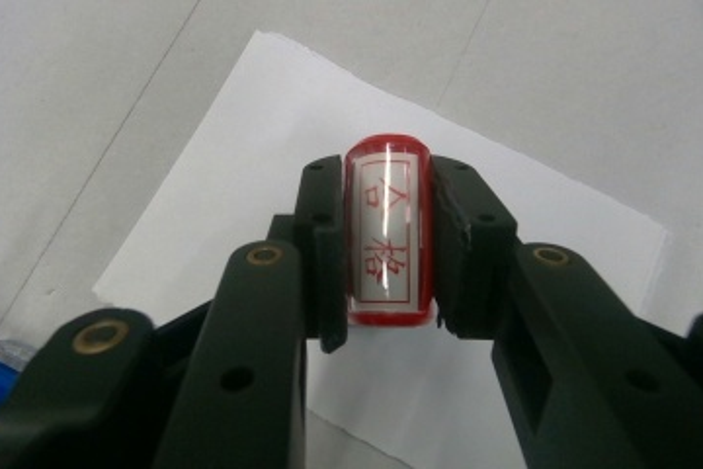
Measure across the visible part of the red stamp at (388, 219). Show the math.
True size ≈ 4.7 cm
Opposite edges: (388, 135), (388, 325)
Size in the image = 325 - 135 = 190 px
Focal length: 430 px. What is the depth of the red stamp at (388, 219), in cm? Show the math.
Distance = focal length × true size / size in the image = 430 × 4.7 / 190 = 10.6 cm
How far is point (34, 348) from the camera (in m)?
0.127
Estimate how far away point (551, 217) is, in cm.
13.8
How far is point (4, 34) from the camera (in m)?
0.144
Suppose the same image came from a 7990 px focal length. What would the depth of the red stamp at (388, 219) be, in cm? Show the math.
Distance = focal length × true size / size in the image = 7990 × 4.7 / 190 = 197.6 cm
